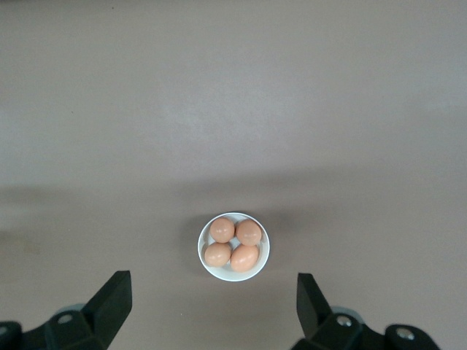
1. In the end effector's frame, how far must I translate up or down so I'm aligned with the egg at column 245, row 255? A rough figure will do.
In the end effector's frame, the vertical correction needed to align with the egg at column 245, row 255 is 11cm down.
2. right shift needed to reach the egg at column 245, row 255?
yes
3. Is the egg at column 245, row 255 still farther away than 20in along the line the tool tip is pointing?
no
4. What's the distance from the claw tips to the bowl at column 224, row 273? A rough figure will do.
The fingertips are 34cm from the bowl at column 224, row 273.
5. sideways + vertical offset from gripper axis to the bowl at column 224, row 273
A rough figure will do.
It's 1cm left and 14cm down in the gripper's frame.
